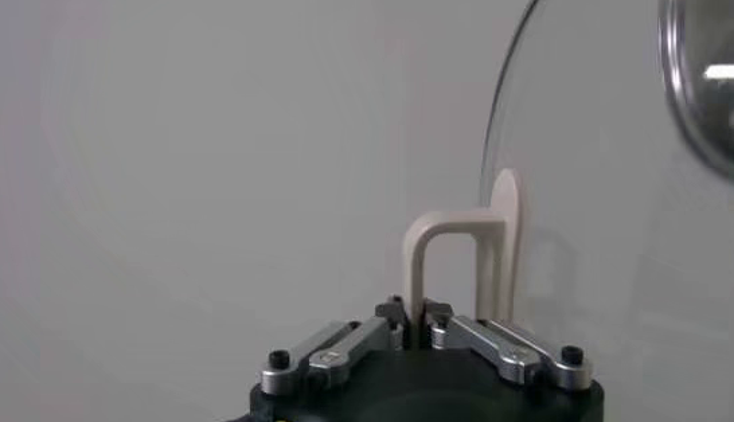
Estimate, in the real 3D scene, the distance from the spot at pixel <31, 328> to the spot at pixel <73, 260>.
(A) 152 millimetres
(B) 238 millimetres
(A)
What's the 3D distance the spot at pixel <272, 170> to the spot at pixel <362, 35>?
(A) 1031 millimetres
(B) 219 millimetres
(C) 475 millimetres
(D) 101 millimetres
(B)
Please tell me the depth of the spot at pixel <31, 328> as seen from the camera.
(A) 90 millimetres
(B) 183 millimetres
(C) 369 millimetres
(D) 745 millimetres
(D)
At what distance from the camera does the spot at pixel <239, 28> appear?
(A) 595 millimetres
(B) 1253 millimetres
(A)
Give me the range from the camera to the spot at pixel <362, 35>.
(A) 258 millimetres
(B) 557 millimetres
(B)
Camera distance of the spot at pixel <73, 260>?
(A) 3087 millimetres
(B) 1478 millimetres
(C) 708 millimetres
(C)
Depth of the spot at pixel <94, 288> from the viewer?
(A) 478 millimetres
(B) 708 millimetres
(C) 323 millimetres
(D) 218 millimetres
(B)
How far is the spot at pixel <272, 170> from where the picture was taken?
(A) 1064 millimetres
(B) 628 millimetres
(B)
